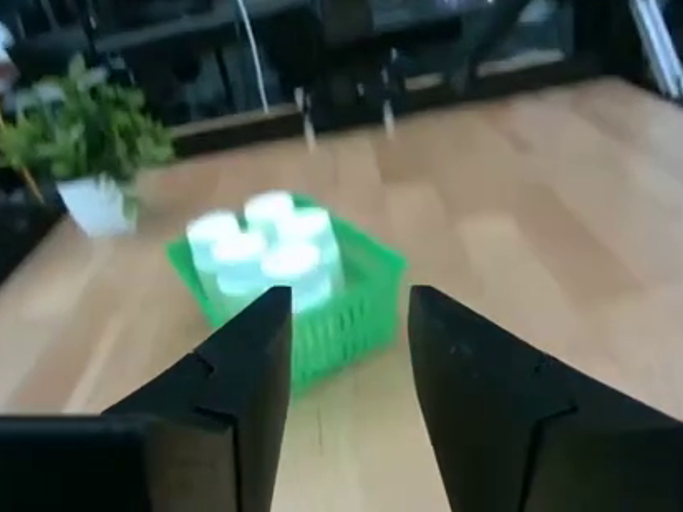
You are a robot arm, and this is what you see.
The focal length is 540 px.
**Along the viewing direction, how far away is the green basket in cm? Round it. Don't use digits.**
Thirty-one centimetres.

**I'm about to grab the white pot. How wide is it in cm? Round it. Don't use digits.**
Six centimetres.

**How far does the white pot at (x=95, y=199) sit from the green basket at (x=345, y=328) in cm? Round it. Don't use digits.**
Thirty-five centimetres.

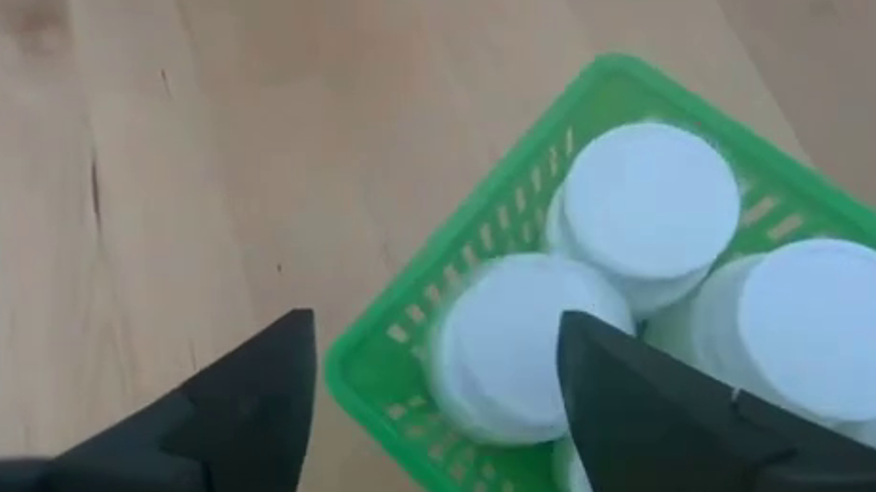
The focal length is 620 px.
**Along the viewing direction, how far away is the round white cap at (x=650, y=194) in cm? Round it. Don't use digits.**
Thirteen centimetres.

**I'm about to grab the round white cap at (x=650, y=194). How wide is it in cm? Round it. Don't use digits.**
Four centimetres.

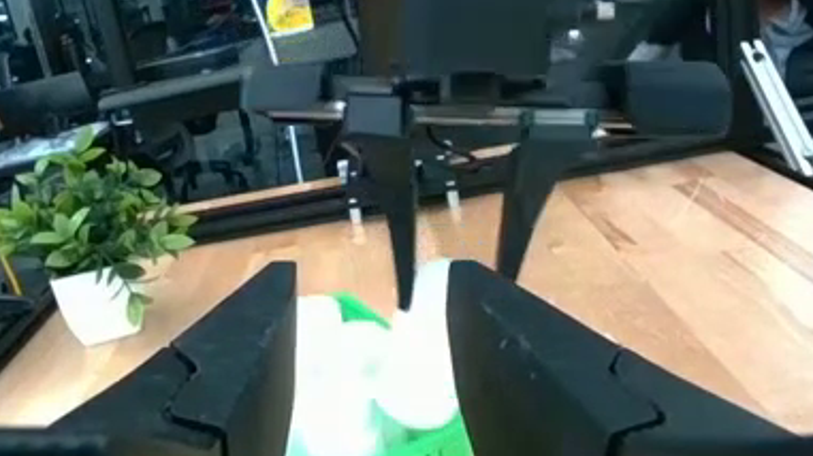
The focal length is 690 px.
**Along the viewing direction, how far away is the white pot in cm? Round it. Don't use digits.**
Fifty-eight centimetres.

